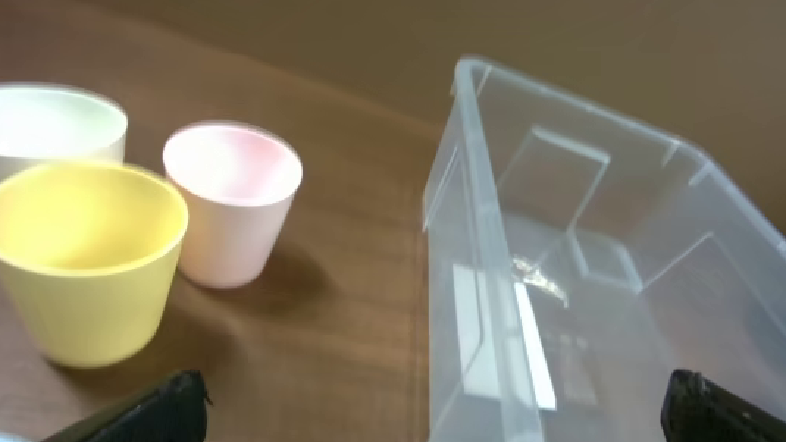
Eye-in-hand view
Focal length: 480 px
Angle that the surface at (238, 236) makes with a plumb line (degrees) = 9
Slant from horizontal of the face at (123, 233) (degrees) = 84
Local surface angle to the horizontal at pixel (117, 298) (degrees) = 84
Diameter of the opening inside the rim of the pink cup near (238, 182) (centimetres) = 7.1
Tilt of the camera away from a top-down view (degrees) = 53
